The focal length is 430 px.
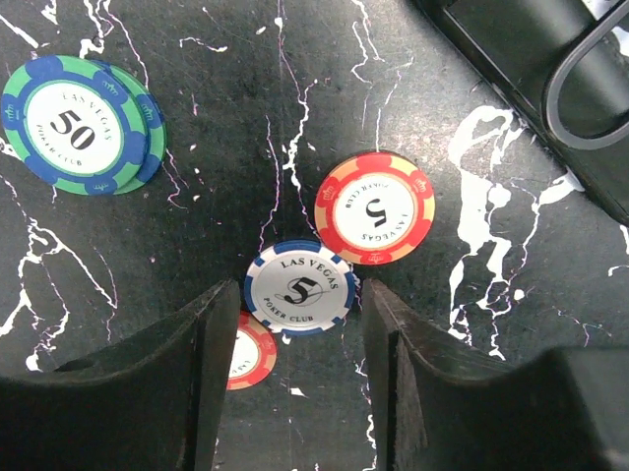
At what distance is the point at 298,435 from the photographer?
0.635ft

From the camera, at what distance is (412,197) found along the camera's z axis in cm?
14.0

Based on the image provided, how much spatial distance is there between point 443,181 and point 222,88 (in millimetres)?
75

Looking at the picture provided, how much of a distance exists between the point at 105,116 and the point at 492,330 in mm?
156

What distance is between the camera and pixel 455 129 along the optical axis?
0.132 m

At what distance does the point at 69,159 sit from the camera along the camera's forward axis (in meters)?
0.127

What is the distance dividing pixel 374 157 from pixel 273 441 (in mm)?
140

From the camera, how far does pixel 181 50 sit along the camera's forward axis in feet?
0.395

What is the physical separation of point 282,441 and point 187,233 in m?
0.111

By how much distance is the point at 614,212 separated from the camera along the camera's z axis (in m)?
0.133

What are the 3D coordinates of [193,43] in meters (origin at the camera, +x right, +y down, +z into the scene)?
(-0.034, -0.054, 0.120)

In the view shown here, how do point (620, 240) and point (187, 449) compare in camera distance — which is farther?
point (620, 240)

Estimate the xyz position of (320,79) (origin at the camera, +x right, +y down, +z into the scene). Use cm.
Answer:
(0.2, -4.6, 12.5)

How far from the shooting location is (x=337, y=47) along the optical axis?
0.121 m

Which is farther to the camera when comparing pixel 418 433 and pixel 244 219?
pixel 244 219

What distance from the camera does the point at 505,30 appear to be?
0.102 meters

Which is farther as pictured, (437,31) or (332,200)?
(332,200)

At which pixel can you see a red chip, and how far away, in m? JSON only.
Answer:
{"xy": [376, 207], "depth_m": 0.142}
